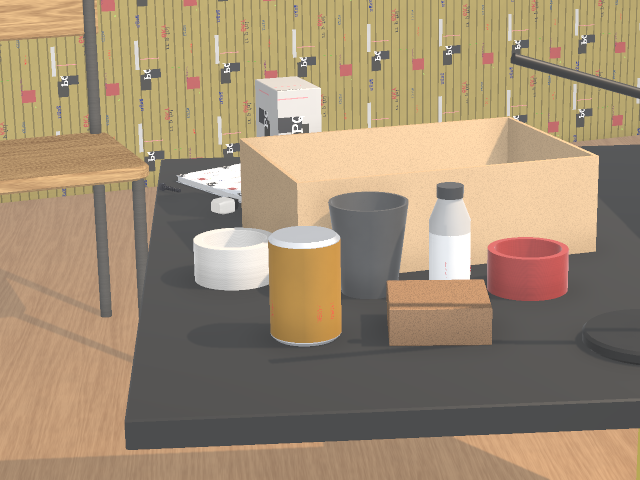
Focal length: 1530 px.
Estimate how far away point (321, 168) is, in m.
2.02
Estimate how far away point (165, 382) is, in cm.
147.5
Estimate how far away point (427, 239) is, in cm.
180.6
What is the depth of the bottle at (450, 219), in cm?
168.8
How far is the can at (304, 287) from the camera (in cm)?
158.1
